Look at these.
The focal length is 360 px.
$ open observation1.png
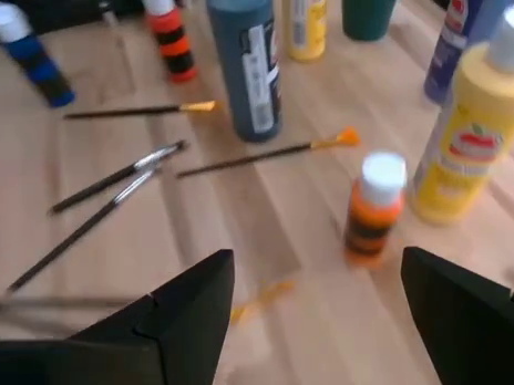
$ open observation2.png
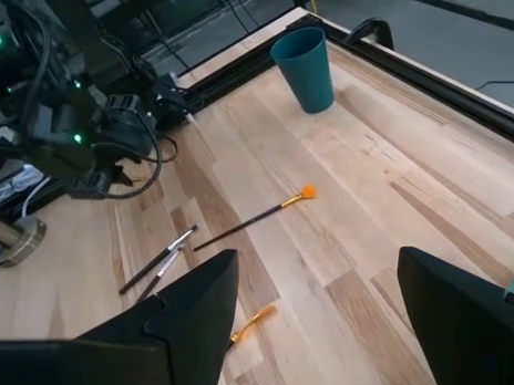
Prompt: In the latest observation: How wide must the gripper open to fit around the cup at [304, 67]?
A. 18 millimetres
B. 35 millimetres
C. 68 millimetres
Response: C.

